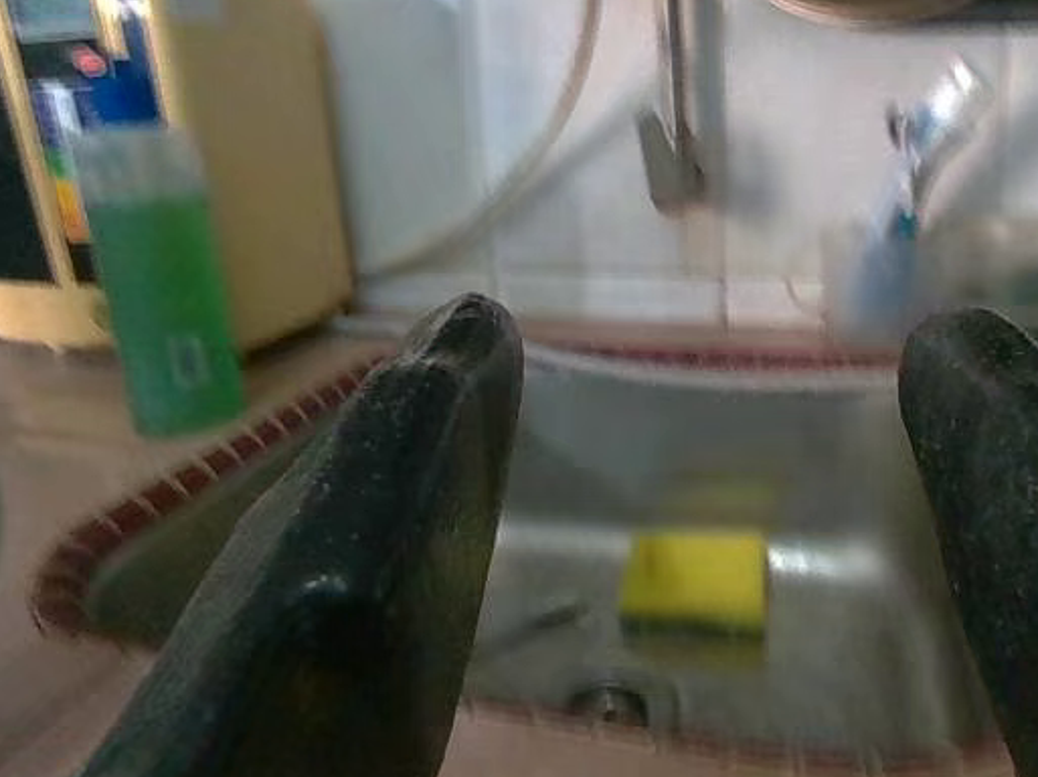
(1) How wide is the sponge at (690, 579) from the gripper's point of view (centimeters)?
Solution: Just about 6.7 cm.
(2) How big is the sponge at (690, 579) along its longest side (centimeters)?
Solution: About 9.8 cm, I think.
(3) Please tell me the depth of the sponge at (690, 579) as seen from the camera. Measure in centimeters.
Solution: About 54.0 cm from the camera.
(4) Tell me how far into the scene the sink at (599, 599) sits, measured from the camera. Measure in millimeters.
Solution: I'd say 562 mm.
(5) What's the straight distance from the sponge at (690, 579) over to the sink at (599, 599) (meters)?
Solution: Best guess: 0.068 m.
